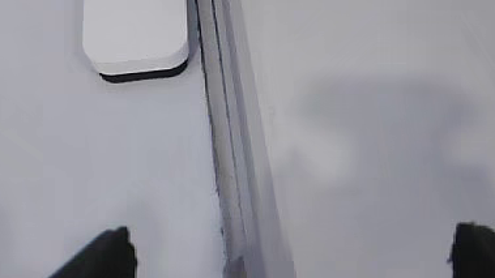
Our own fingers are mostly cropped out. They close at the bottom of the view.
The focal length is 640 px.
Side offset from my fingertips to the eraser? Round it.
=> Approximately 9 centimetres left.
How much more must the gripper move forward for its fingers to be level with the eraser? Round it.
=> Something like 29 centimetres.
